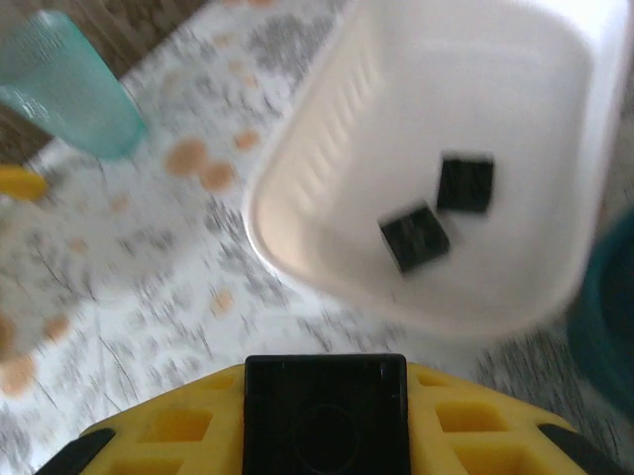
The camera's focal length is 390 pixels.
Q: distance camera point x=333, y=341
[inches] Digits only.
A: 9.2
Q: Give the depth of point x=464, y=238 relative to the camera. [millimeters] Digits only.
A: 236
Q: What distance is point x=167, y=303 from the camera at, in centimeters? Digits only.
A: 27.0
